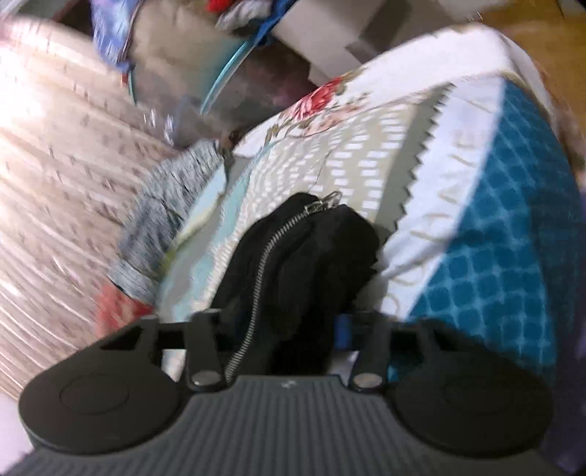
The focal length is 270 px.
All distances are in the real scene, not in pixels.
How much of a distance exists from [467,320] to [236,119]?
2.397 ft

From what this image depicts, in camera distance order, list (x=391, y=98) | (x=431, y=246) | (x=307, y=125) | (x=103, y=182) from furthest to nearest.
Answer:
1. (x=103, y=182)
2. (x=307, y=125)
3. (x=391, y=98)
4. (x=431, y=246)

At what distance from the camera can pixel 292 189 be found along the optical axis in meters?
0.254

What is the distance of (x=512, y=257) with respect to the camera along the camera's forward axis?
77 millimetres

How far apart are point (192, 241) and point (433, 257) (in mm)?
604

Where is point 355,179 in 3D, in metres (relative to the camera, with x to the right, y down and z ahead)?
(0.046, -0.039, 0.179)

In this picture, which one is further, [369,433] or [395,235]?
[395,235]

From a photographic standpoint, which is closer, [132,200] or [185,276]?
[185,276]

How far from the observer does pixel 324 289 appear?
0.116 m

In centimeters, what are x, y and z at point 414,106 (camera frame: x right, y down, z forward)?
(8.5, -8.9, 15.6)

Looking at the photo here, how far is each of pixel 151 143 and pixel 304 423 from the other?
54.68 inches

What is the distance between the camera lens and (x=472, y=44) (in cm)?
12.8

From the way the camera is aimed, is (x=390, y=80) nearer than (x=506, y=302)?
No

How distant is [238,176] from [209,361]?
19.20 inches

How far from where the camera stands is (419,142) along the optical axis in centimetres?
14.0

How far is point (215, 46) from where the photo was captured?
1.420 feet

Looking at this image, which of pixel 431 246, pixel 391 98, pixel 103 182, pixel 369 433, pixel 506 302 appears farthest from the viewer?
pixel 103 182

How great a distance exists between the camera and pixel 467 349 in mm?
61

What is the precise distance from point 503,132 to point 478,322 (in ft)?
0.290

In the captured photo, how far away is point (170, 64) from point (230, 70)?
194 millimetres

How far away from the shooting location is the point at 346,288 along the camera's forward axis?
119 mm

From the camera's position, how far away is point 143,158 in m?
1.152

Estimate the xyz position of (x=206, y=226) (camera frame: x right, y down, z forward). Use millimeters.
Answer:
(-174, -25, 569)
